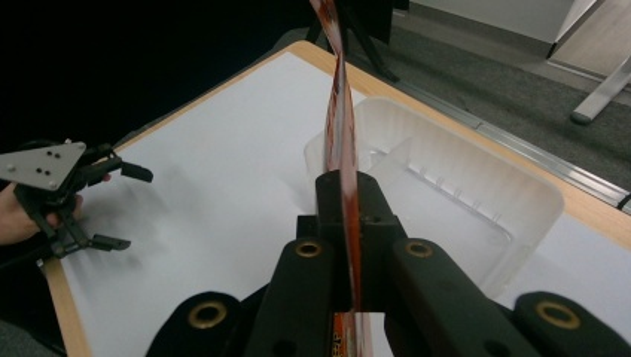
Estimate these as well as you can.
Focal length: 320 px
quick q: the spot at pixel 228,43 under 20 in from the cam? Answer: Nope
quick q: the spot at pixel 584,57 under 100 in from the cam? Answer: Yep
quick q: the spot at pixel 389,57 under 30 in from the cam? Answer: Nope
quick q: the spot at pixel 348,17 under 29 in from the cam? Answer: Nope
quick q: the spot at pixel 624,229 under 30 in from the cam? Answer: Yep
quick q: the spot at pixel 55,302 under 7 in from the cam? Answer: Nope
